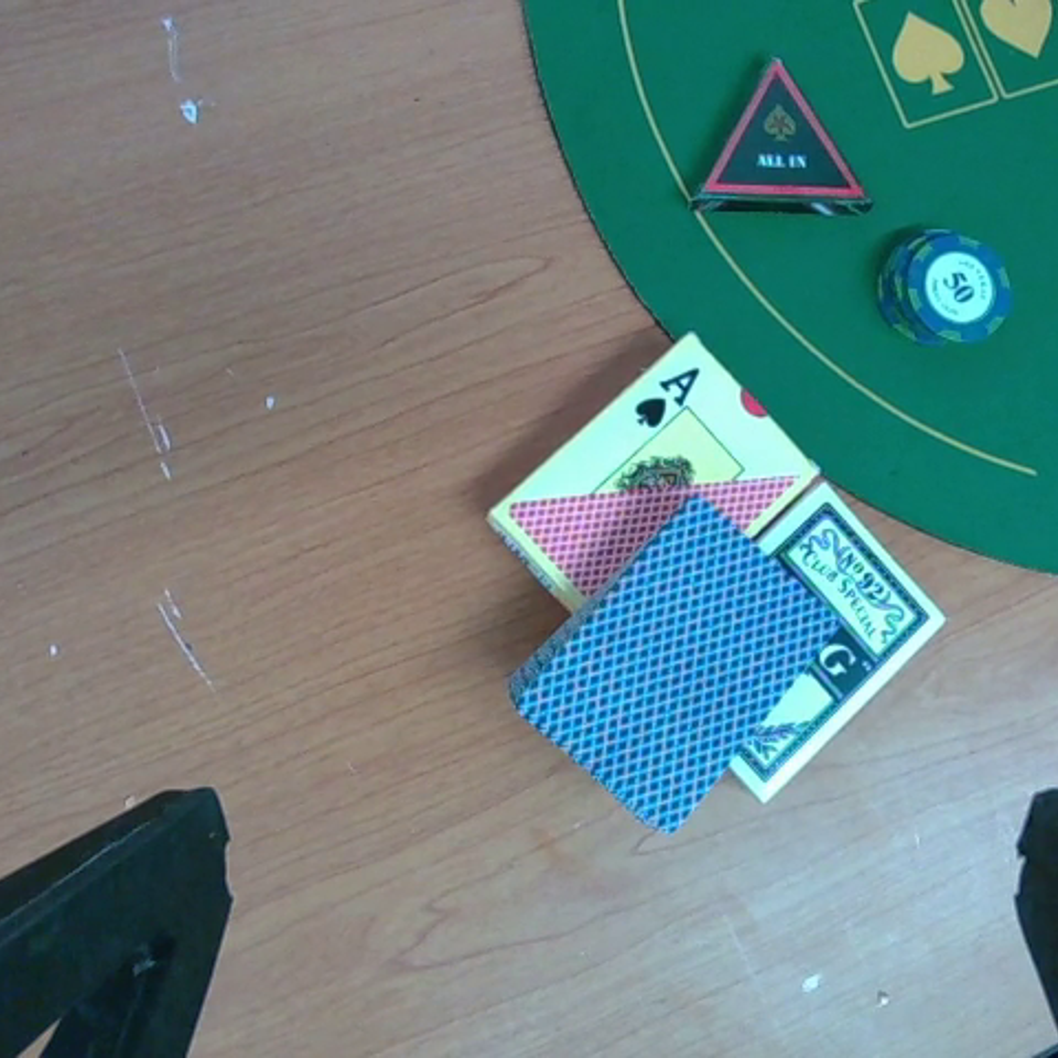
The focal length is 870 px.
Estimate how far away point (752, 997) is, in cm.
29.0
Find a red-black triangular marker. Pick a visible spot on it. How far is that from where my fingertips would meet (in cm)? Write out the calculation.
Where the fingertips would meet: pixel (624, 844), depth ≈ 9.5 cm
Red-black triangular marker: pixel (781, 164), depth ≈ 31.1 cm
Forward = object depth − fingertip depth = 31.1 − 9.5 = 21.6 cm
Right of the fingertips ≈ 5.9 cm
Down from the fingertips ≈ -16.8 cm
Straight-line distance = √(forward² + right² + down²) = √(21.6² + 5.9² + (-16.8)²) = 28.0 cm
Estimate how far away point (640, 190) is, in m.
0.312
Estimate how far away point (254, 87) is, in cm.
29.9
